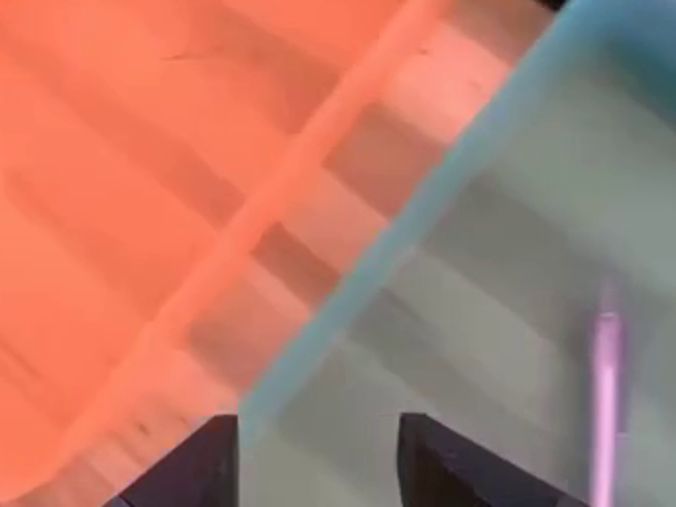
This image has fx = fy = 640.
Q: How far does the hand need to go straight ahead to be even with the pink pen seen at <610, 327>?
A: 4.5 in
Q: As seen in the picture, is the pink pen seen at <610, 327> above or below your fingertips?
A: above
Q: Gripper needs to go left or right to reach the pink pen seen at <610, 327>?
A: right
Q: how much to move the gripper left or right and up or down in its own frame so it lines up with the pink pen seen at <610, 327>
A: 4.3 in to the right; 0.8 in down
